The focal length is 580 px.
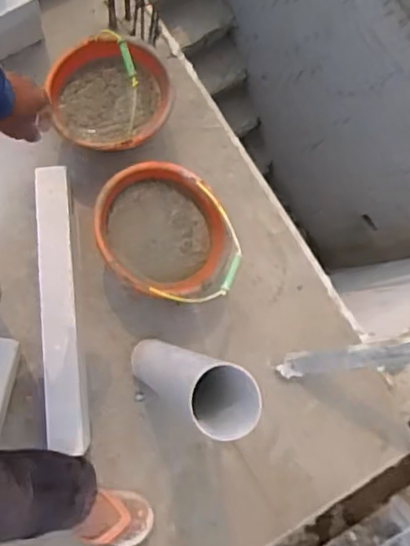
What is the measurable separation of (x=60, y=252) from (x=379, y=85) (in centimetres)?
165.1

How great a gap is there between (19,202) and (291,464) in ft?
2.837

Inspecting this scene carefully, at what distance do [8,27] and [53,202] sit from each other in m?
0.440

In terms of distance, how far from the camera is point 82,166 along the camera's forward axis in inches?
56.00

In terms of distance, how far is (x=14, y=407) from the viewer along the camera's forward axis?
53.04 inches

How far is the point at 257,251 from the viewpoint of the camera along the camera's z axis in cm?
149.6

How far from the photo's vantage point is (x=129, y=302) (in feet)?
4.662

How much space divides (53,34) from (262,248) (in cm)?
79.3

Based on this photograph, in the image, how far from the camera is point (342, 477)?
4.667 feet

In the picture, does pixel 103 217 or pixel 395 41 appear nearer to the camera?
pixel 103 217

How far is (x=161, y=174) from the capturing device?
1261 millimetres

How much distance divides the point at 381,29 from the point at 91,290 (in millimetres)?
1497

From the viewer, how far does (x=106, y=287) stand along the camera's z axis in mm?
1415

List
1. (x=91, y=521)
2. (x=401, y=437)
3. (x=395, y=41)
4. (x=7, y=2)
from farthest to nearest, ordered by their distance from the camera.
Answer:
1. (x=395, y=41)
2. (x=401, y=437)
3. (x=91, y=521)
4. (x=7, y=2)

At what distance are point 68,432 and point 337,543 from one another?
1139 mm

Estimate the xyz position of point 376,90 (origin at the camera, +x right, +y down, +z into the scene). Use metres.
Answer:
(0.706, -0.761, 2.421)

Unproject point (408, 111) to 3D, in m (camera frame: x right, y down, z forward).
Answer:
(0.784, -0.638, 2.315)

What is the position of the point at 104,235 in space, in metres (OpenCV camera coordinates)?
(-0.221, -0.082, 1.268)

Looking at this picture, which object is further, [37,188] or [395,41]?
[395,41]

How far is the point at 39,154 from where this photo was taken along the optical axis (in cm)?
141.0

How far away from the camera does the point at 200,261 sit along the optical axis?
131.0cm

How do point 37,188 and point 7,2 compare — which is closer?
point 7,2

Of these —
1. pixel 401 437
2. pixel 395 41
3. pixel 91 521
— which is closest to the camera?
pixel 91 521
